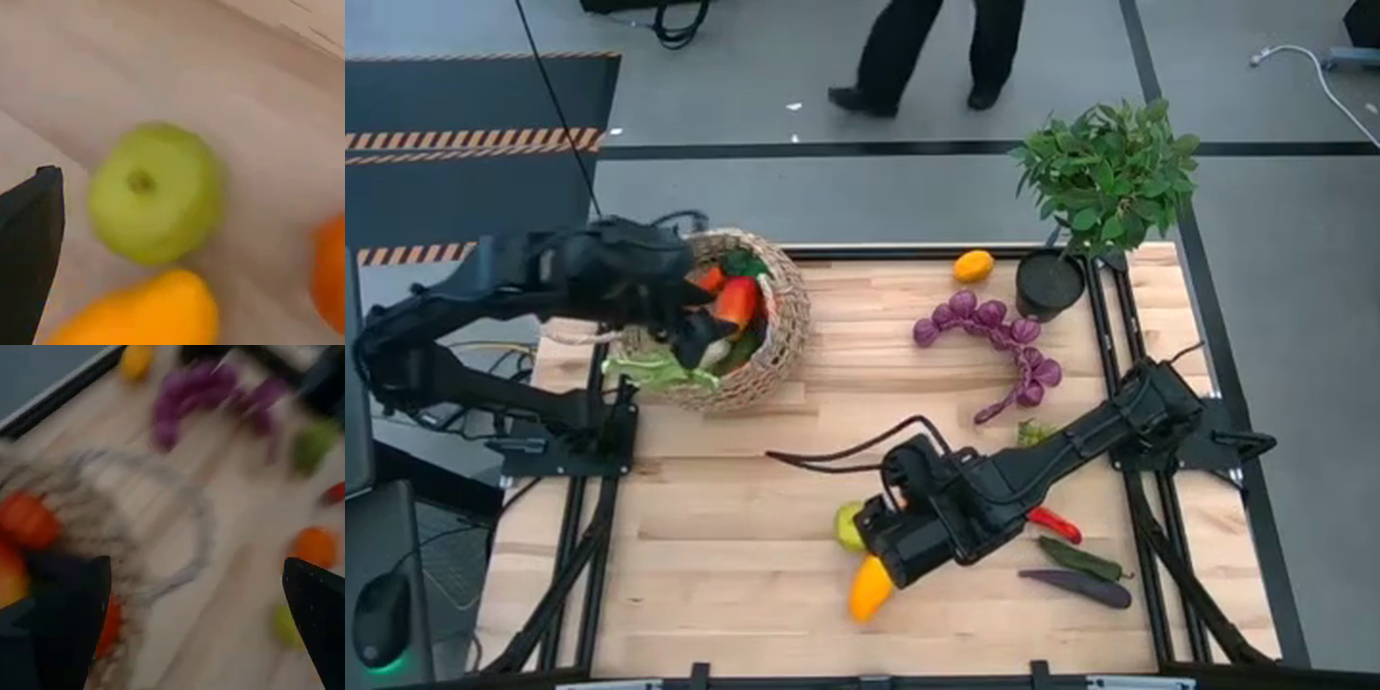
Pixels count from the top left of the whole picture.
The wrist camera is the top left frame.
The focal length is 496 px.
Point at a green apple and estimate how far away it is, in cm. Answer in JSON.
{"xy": [156, 191], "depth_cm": 24.7}
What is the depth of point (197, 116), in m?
0.312
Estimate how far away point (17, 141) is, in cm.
33.3
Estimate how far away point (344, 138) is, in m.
0.292
